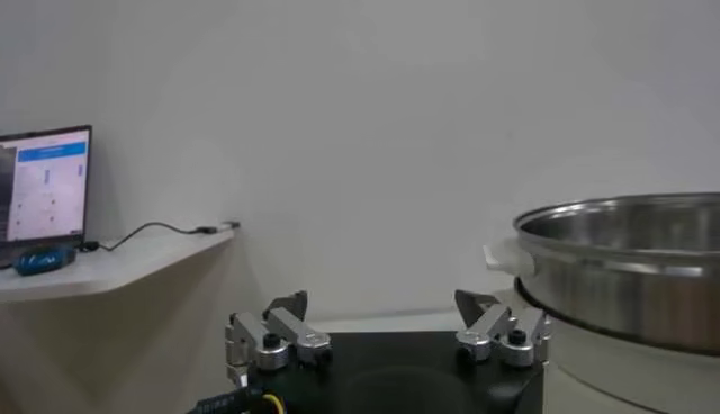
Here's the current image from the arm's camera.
What distance separates the laptop at (45, 181) from the camera?

754 mm

I'm trying to tell which is farther from the camera, the spot at pixel (684, 294) or the spot at pixel (93, 210).

the spot at pixel (93, 210)

Say how far the spot at pixel (159, 133) is from the laptop at (45, 181).

257 mm

Estimate, in the real 3D scene, the distance from the spot at pixel (666, 387) to the spot at pixel (408, 35).

618 mm

So which is further, the spot at pixel (533, 205) or the spot at pixel (666, 387)?

the spot at pixel (533, 205)

